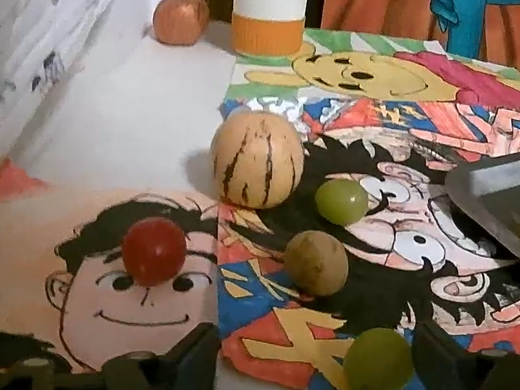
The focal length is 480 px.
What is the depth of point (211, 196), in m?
0.268
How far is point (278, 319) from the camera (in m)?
0.196
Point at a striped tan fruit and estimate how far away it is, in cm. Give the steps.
Pixel: (255, 150)
Opposite edges: (251, 208), (262, 112)
Apparent size = √((262 − 251)² + (208 − 112)²) = 97 px
True size ≈ 5.1 cm
Depth = focal length × true size / apparent size = 480 × 5.1 / 97 = 25.2 cm
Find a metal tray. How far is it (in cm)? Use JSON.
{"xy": [492, 194], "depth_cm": 31.1}
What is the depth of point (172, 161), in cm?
29.6
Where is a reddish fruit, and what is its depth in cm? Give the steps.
Pixel: (155, 243)
Opposite edges: (154, 217), (154, 285)
Apparent size = 285 − 217 = 68 px
True size ≈ 3.0 cm
Depth = focal length × true size / apparent size = 480 × 3.0 / 68 = 21.2 cm
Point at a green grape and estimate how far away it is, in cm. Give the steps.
Pixel: (342, 203)
Opposite edges: (315, 202), (368, 202)
Apparent size = 368 − 315 = 53 px
True size ≈ 2.8 cm
Depth = focal length × true size / apparent size = 480 × 2.8 / 53 = 25.4 cm
